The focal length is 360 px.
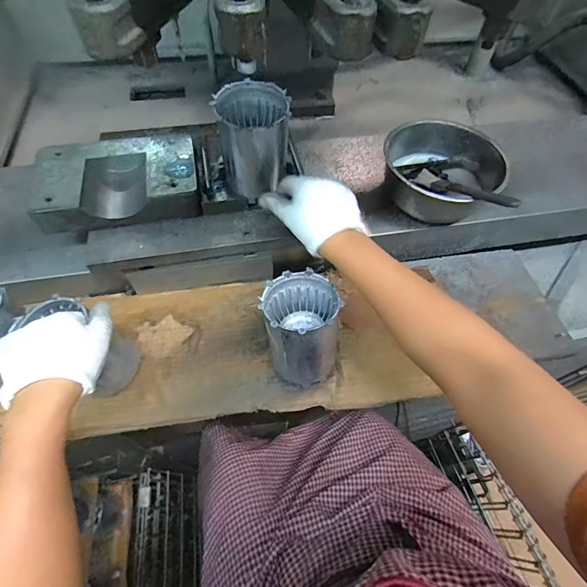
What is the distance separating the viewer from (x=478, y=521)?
20.32 inches

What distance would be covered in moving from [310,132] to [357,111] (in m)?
0.26

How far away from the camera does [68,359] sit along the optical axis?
34.7cm

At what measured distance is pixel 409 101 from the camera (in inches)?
41.28

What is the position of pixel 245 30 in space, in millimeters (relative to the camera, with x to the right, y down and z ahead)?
(-28, -157, 216)

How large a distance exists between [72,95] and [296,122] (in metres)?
0.57

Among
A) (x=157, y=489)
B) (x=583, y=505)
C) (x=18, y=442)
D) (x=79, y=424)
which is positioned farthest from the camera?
(x=157, y=489)

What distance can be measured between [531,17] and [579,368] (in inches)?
39.63

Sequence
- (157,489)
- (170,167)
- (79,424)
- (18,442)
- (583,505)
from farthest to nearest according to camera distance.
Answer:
(157,489) > (170,167) > (79,424) > (18,442) > (583,505)

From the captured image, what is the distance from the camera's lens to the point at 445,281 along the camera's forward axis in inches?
23.53

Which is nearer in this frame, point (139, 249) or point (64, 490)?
point (64, 490)

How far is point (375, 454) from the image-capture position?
23.45 inches

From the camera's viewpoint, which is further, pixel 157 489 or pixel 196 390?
pixel 157 489

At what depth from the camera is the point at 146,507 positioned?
70.1cm

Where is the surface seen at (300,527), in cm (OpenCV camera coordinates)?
(1.0, 32.5, 50.3)

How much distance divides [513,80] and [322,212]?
38.27 inches

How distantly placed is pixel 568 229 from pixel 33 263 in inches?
35.85

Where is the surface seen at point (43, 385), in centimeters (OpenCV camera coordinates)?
(-22.7, 8.3, 32.9)

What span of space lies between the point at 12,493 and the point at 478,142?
2.388 ft

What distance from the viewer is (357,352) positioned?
20.25 inches

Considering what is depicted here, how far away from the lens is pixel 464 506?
0.53 metres

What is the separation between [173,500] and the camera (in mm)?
882

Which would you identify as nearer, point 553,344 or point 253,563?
point 253,563
